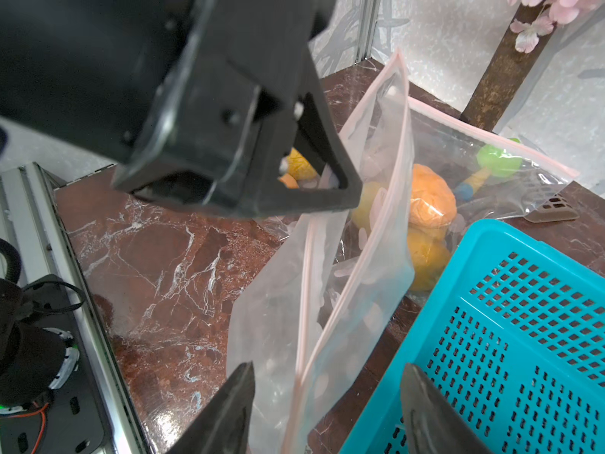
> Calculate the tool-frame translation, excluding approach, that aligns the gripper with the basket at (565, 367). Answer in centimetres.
right: 26.9 centimetres / down: 17.1 centimetres
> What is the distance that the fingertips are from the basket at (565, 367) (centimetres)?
34.5 centimetres
